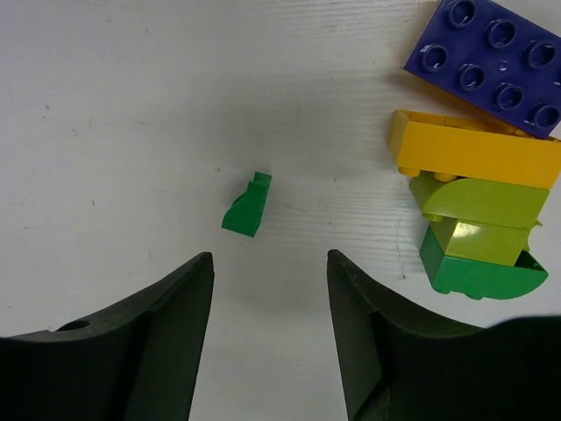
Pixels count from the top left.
fingertips—the purple-blue lego at column 479, row 52 distance?
11.1 centimeters
The small green lego at column 242, row 218, relative to the gripper: left side or right side?
left
How much more must the gripper move forward for its fingers to be level with the small green lego at column 242, row 218?
3.3 centimeters
